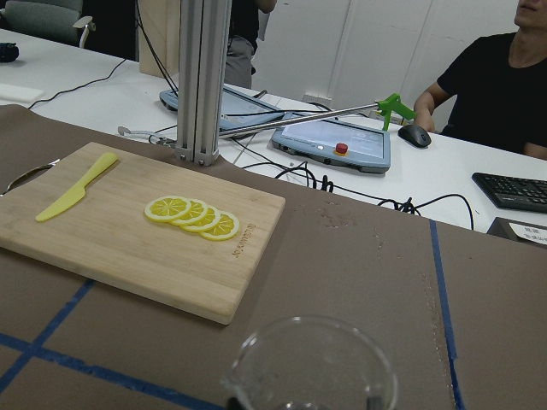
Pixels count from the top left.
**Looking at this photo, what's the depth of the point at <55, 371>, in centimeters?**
34.4 centimeters

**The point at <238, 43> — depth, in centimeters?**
150.2 centimeters

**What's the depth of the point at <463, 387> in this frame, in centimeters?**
39.8 centimeters

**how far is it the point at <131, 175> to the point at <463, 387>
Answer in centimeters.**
49.3 centimeters

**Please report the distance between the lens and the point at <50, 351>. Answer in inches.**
14.1 inches

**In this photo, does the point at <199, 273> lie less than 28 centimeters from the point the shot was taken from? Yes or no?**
no

